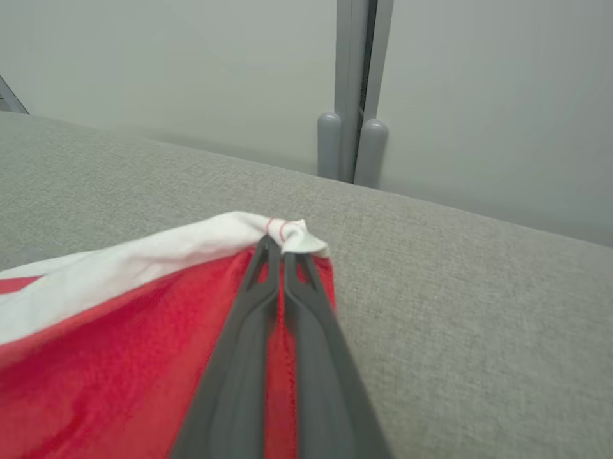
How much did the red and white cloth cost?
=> The photo can't show that.
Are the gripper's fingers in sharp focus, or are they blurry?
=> They look blurry.
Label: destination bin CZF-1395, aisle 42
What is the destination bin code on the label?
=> CZF-1395
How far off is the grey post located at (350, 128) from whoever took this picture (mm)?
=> 515
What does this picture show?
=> A dark gripper is at a red and white cloth lying on a speckled grey surface, with a pale panel and grey posts behind it.
